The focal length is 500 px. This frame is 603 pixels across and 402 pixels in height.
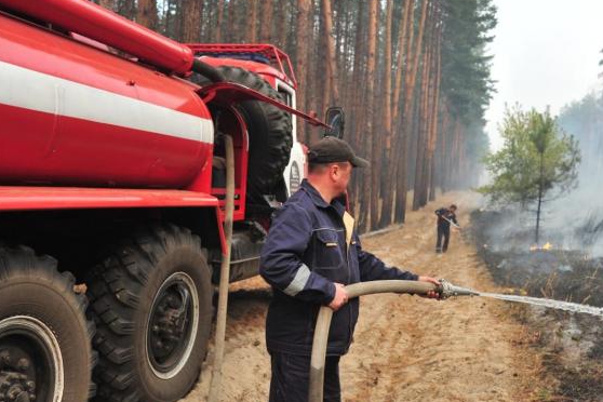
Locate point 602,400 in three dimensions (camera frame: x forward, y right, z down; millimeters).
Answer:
(4343, 2774, 1834)

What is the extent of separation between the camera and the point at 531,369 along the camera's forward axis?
17.8 feet

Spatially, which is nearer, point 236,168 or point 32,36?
point 32,36

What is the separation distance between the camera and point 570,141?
19.1m

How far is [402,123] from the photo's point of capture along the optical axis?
25641 millimetres

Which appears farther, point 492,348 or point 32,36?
point 492,348

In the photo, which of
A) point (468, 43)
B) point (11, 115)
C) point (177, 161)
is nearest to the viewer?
point (11, 115)

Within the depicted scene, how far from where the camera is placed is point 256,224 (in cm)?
606

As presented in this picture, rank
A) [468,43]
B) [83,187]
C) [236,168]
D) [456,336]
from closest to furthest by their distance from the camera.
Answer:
[83,187], [236,168], [456,336], [468,43]

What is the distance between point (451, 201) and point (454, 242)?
2598cm

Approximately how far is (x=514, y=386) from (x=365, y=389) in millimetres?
1553

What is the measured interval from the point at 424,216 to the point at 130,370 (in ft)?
85.5

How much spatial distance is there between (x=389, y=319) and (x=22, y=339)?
606 centimetres

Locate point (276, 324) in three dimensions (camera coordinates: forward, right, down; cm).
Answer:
(298, -15, 75)

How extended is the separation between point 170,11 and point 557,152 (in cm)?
2241

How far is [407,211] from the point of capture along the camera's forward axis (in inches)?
1293

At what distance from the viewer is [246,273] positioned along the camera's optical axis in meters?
5.75

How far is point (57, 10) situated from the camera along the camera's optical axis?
307cm

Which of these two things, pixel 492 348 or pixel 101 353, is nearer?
pixel 101 353

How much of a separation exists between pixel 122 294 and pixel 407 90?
78.3 ft

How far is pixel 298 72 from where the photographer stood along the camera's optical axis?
44.1ft

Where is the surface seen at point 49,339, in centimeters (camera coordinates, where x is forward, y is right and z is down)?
(288, -144, 80)

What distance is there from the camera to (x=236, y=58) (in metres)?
7.33
